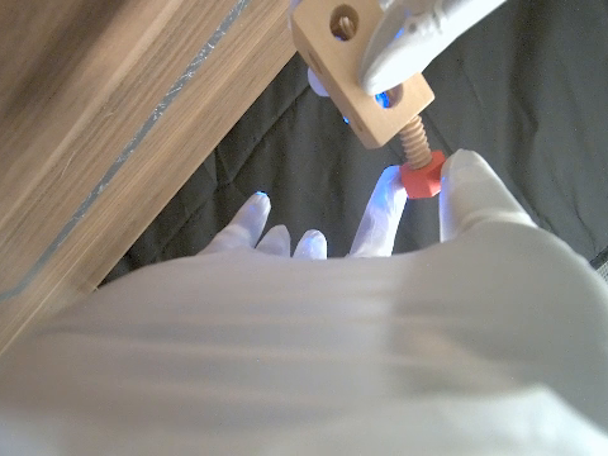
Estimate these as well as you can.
Which is the far one, the surface at (226, 184) or the surface at (43, 151)? -> The surface at (226, 184)
How far does the surface at (44, 213) lie from the point of view of this shot (cm)? Round it. -> About 29 cm
Given the surface at (536, 32) and the surface at (319, 51), return the one farther from the camera. -> The surface at (536, 32)
The surface at (536, 32) to the surface at (279, 72), how far (cm)? Round it. -> About 53 cm
How far into the scene is the surface at (214, 117), counting from the camera (cm)? Round it. -> About 46 cm
Measure the surface at (44, 213) to the surface at (319, 51), straight line. In cm, please. Round it. -> About 31 cm
